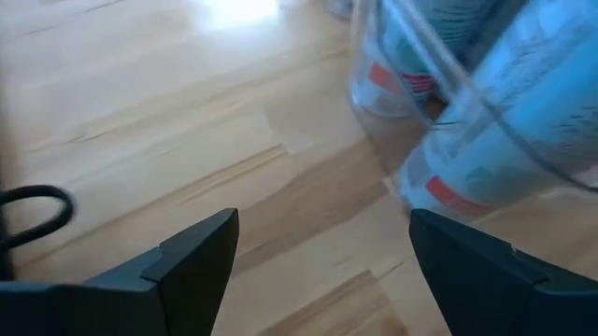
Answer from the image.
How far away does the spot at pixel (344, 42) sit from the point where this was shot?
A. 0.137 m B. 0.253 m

B

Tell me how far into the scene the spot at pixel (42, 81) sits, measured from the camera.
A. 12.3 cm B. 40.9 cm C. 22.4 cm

C

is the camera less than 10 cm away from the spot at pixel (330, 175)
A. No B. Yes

A

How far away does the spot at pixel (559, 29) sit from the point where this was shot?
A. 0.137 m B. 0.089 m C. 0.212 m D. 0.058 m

B

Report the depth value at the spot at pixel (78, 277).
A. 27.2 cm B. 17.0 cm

B

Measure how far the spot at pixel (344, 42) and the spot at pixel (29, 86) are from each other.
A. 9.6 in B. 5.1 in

A

